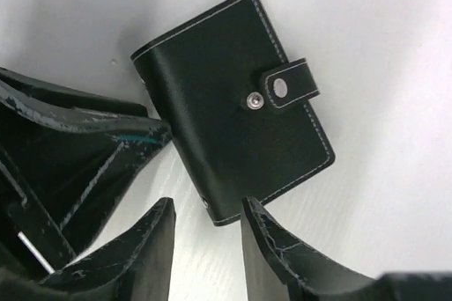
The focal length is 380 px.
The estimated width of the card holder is 3 inches.
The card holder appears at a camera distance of 8 inches.
